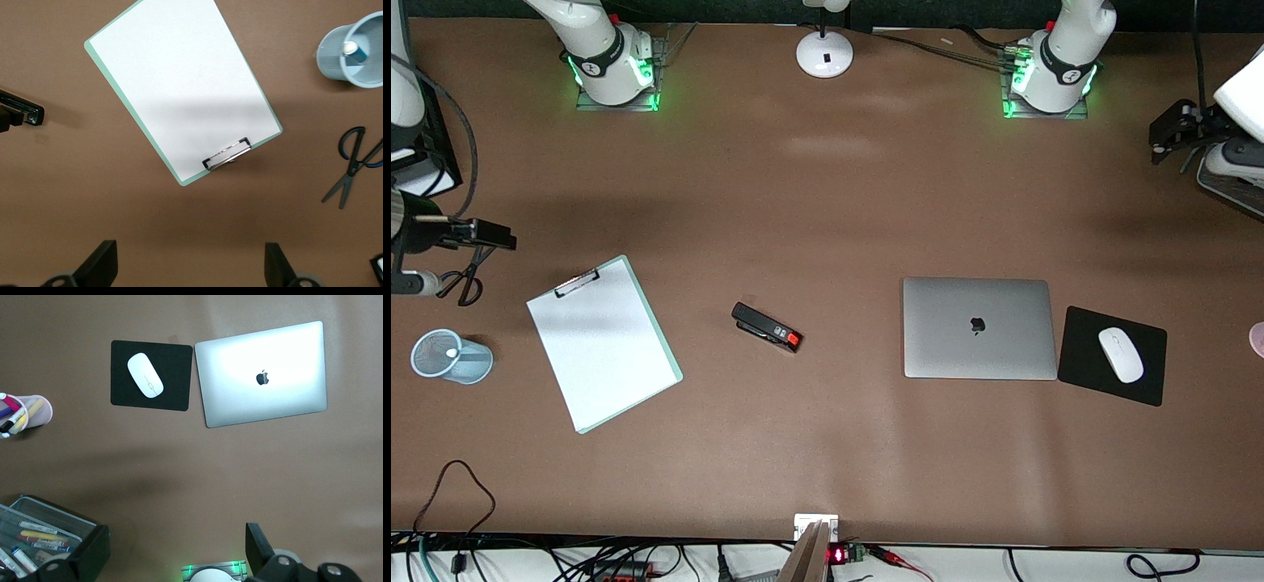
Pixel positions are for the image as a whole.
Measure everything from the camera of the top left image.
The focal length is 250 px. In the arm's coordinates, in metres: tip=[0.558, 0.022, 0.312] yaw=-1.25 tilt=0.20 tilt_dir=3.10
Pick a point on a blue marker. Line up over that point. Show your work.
Blue marker: at (352, 50)
Going straight down, the gripper lands at: (214, 138)
Offset right in the picture ≈ 0.171 m
Offset up in the picture ≈ 0.135 m
Picture right, in the arm's axes = (cos(yaw), sin(yaw)) = (cos(-1.25), sin(-1.25)) = (0.315, -0.949)
Picture up, in the arm's axes = (-sin(yaw), cos(yaw)) = (0.949, 0.315)
Move = offset right × picture right + offset up × picture up = 0.171 × (0.315, -0.949) + 0.135 × (0.949, 0.315) = (0.182, -0.120) m
Goal = tip + move = (0.558, 0.022) + (0.182, -0.120) = (0.740, -0.098) m
Length of the move = √(0.182² + (-0.120)²) = 0.218 m
Lined up to begin with (within 0.02 m)? 0.218 ≥ 0.02, so no
